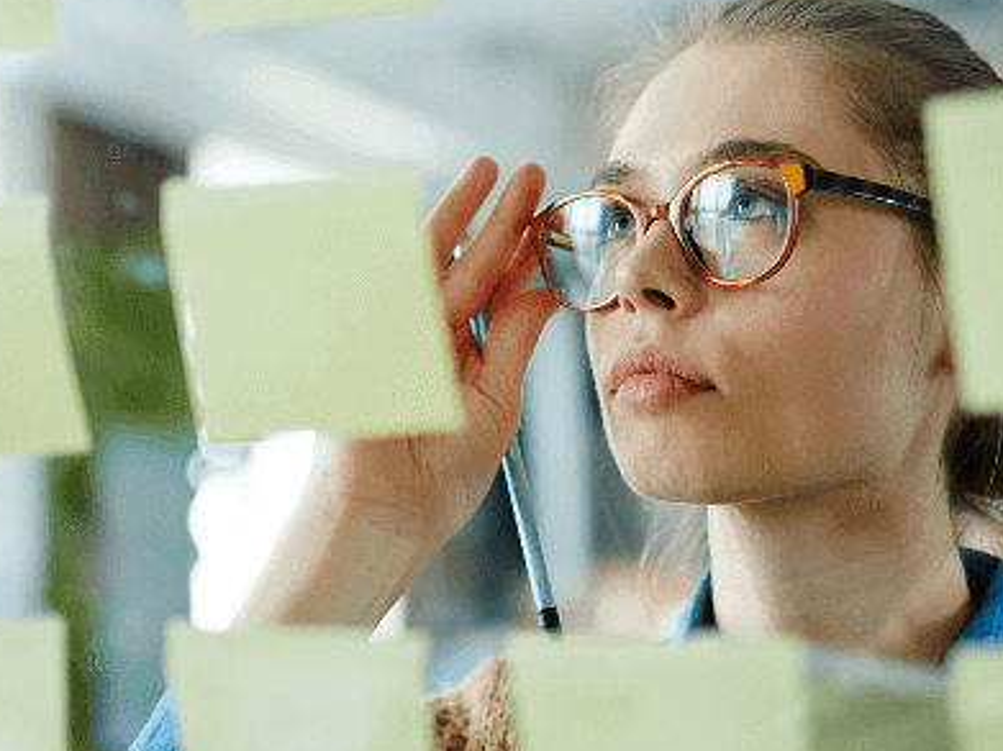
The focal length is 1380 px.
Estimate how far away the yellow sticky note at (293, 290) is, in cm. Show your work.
Edge pixels: (175, 307), (443, 307)
Real span: about 8.2 cm
Apparent span = 443 - 175 = 268 px
Depth = focal length * real span / apparent span = 1380 * 8.2 / 268 = 42.2 cm
